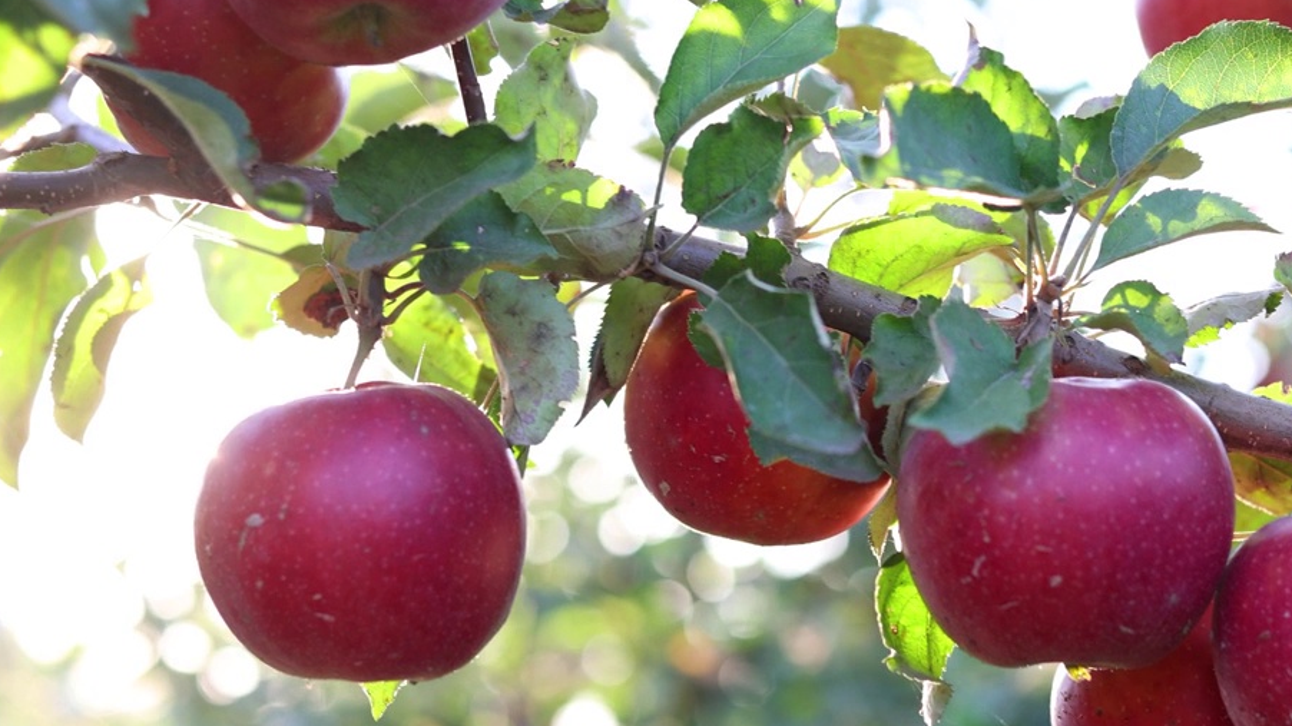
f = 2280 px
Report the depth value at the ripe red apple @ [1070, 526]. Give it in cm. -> Its depth is about 51.3 centimetres.
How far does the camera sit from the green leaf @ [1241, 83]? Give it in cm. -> Depth: 52.5 centimetres.
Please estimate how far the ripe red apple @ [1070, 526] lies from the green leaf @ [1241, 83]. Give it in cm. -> Approximately 11.0 centimetres.
